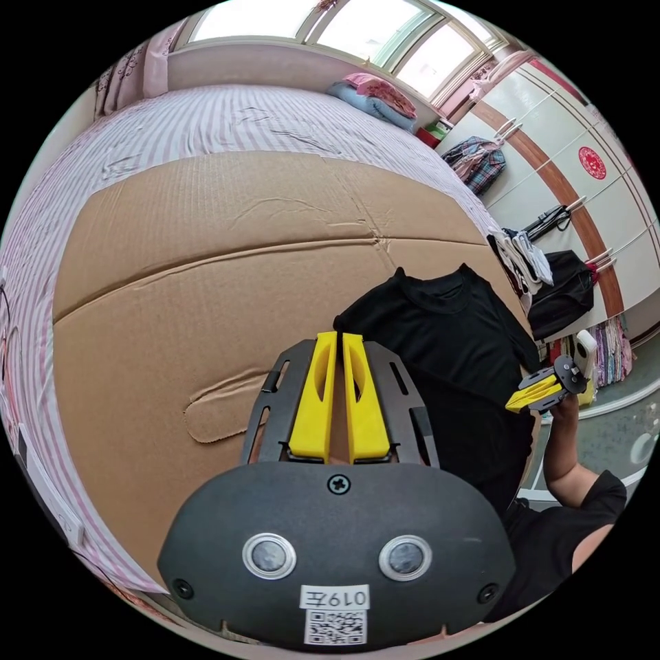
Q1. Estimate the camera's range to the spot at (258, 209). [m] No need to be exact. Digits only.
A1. 0.25

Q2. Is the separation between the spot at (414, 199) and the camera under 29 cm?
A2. no

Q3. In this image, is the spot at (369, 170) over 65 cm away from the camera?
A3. no

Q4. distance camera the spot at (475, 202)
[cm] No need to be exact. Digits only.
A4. 101

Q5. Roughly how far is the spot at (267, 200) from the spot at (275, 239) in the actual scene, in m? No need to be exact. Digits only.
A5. 0.09

